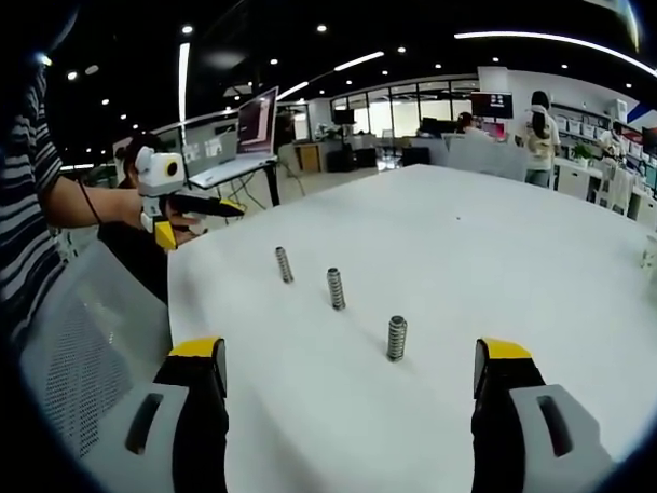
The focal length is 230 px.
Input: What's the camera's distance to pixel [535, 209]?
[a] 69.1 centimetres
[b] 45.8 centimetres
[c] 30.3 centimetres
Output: b
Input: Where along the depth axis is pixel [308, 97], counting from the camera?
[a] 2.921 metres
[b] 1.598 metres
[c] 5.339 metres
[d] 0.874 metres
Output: c
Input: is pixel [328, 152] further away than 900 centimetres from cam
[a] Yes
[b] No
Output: b
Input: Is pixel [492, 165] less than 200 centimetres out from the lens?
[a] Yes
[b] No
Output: a
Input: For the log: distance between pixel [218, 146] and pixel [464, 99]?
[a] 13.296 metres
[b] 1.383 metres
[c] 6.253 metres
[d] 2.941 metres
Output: c
